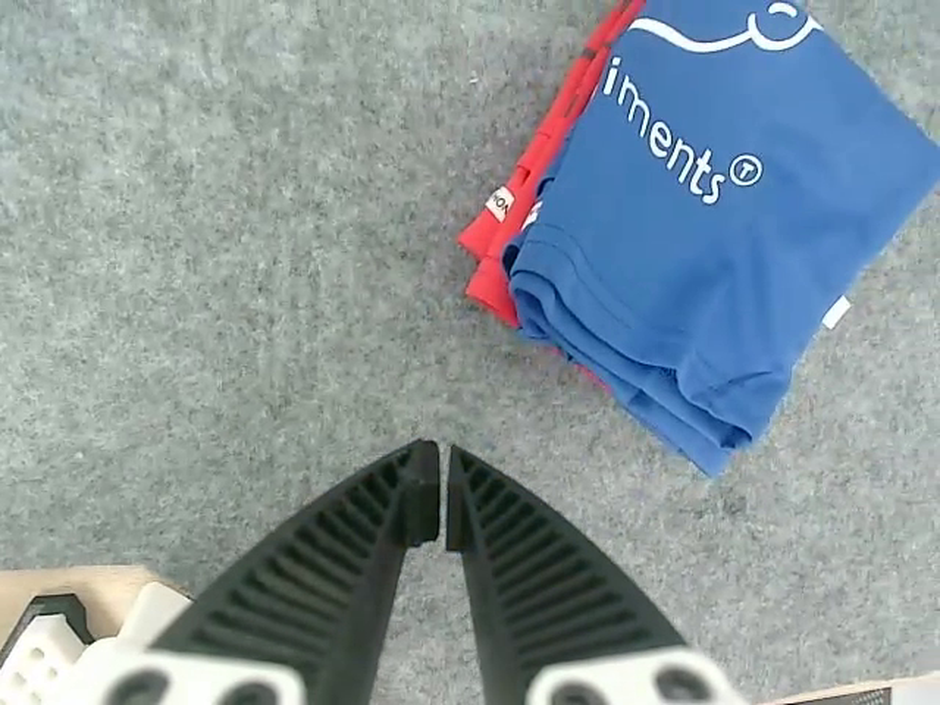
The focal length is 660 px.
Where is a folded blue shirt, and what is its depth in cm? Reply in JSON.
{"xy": [705, 206], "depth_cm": 26.5}
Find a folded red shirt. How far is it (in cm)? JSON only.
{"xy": [514, 221], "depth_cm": 24.8}
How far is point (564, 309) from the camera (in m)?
0.235
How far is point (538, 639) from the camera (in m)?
0.085
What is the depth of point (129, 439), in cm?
24.7
